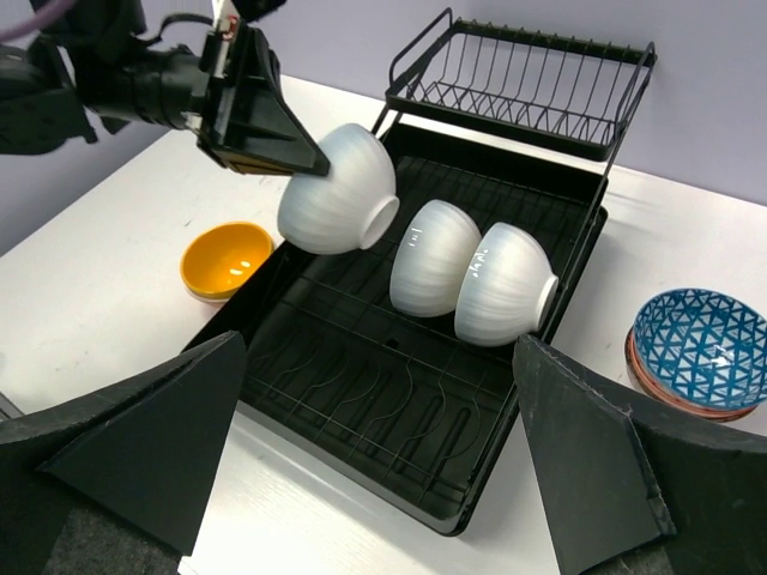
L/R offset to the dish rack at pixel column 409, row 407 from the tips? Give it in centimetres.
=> 2.1 cm right
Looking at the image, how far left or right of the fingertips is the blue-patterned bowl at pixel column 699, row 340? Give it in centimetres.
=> 30.1 cm right
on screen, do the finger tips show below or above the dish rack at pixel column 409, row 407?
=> above
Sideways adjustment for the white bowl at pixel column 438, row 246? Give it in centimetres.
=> 4.4 cm right
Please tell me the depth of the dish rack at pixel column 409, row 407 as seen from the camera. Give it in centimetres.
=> 46.8 cm
